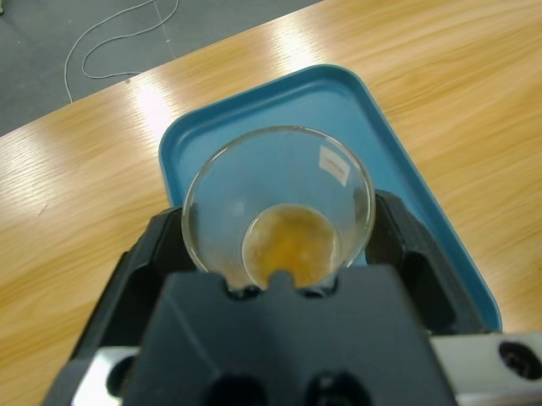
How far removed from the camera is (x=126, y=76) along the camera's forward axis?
4.234ft

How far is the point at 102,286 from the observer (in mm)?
180

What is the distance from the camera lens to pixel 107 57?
4.416ft

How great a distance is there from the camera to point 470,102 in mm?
195

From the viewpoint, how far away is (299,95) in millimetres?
209

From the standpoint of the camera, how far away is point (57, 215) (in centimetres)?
20.1

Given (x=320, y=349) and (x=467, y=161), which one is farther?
(x=467, y=161)

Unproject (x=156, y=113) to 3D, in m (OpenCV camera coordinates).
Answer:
(-0.105, -0.092, 0.220)

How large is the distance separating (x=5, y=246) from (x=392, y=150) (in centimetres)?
31.5

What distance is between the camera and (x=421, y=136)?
19.1 centimetres

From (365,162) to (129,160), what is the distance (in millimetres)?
190

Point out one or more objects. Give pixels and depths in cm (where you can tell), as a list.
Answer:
- blue tray [406, 161]: 17.6 cm
- glass [278, 206]

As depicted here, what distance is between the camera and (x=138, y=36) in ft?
4.465

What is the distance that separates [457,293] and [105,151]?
0.839 ft

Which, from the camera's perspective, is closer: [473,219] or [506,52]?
[473,219]

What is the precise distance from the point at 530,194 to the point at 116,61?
176.3 centimetres

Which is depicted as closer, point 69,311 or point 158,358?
point 158,358

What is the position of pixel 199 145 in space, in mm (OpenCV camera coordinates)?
(-63, -60, 205)
